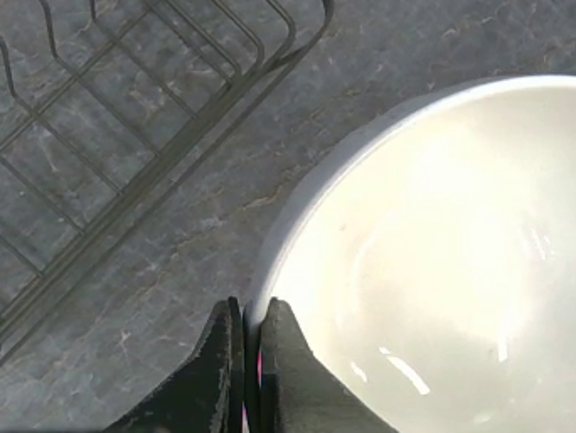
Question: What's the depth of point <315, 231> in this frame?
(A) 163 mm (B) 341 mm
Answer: (A)

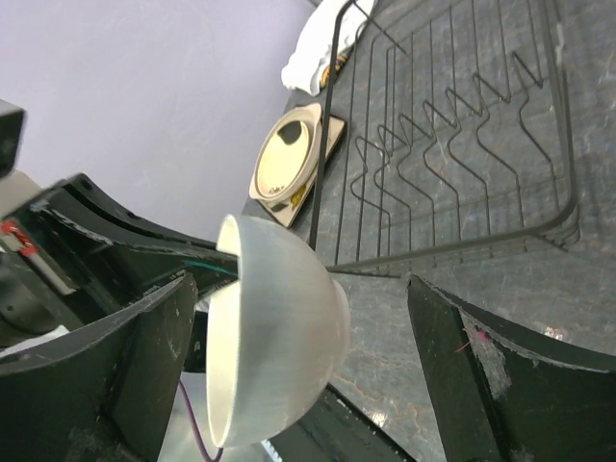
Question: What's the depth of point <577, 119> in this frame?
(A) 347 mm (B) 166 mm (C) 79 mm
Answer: (A)

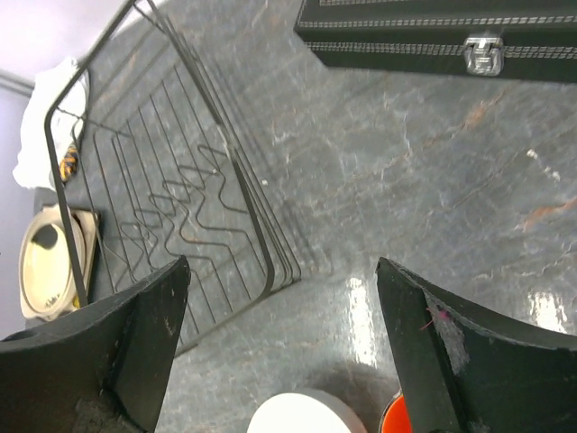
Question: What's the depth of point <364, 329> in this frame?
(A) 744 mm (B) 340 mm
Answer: (B)

